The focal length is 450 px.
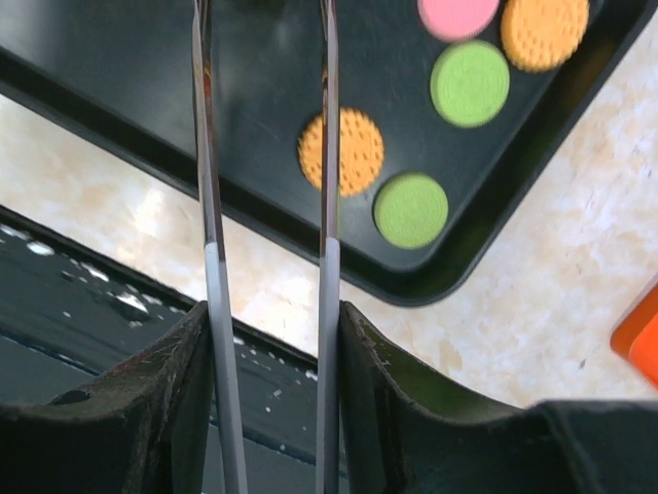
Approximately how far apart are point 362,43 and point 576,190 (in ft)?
0.558

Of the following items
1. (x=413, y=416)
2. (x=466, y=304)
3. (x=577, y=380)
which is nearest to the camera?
(x=413, y=416)

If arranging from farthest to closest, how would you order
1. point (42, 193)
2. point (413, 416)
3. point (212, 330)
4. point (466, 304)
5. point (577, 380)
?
point (577, 380) → point (466, 304) → point (42, 193) → point (212, 330) → point (413, 416)

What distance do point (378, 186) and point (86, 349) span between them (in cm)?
20.5

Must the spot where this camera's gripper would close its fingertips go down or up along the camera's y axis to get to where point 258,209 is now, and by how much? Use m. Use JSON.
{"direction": "up", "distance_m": 0.043}

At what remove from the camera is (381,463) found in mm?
68

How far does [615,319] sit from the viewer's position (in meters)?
0.339

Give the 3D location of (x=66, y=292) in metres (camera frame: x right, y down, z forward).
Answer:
(-0.156, 0.027, 0.250)

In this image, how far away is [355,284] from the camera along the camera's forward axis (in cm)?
26.3

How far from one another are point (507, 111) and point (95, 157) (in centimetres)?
24.1

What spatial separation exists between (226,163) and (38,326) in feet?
0.492

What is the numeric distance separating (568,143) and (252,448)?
0.941ft

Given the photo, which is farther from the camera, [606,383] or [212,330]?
[606,383]

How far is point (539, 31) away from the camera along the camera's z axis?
0.836 feet

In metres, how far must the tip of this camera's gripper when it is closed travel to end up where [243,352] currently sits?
0.150

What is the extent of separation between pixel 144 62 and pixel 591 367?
36.9 centimetres

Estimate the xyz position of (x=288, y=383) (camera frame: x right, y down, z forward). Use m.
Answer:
(-0.028, 0.092, 0.298)

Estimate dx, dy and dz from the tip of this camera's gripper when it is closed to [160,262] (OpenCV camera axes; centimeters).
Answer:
(-8.4, -1.2, 11.1)

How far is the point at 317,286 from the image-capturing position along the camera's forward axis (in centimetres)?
28.4

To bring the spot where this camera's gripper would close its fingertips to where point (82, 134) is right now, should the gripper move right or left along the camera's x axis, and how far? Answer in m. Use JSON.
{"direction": "left", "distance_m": 0.105}

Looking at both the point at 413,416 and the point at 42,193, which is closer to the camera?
the point at 413,416

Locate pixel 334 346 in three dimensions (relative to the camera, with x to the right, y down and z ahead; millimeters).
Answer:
(1, 28, 125)

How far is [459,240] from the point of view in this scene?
0.286 m

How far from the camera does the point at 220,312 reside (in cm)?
12.6

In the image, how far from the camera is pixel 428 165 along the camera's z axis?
0.901 feet

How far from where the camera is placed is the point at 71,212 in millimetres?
240

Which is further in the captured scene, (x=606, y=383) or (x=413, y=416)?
(x=606, y=383)
